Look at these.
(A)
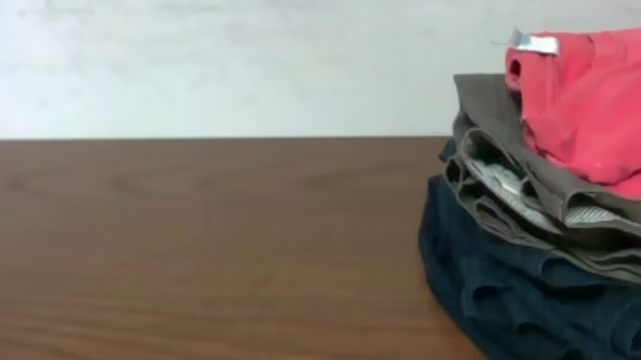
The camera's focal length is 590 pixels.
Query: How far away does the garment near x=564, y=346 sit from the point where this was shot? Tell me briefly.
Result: Depth: 280mm.
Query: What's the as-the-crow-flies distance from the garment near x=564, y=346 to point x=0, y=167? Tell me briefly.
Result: Looks like 604mm.
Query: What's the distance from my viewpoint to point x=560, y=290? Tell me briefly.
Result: 290mm, roughly.
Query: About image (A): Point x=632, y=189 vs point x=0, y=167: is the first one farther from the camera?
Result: nope
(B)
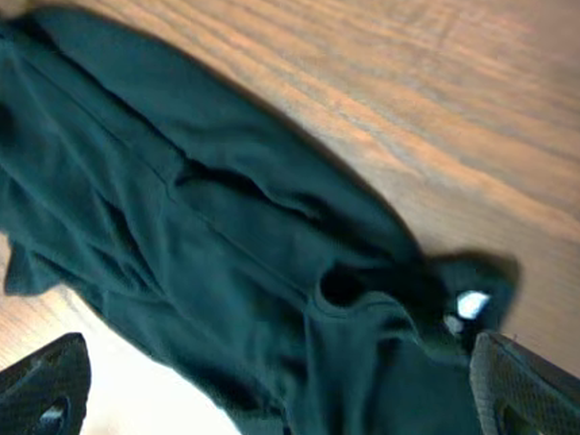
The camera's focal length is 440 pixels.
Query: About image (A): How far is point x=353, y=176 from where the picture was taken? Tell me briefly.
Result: 555mm.
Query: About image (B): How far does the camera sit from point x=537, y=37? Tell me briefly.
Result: 270mm, roughly.
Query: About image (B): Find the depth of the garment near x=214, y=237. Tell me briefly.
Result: Its depth is about 320mm.
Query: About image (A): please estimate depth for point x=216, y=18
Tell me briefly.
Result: It's roughly 618mm from the lens.
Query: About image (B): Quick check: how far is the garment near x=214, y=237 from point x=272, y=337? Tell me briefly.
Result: Around 82mm, point to point.
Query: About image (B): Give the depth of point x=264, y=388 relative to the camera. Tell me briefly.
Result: Close to 337mm.
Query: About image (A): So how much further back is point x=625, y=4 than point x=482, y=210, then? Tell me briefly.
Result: It's 186mm deeper.
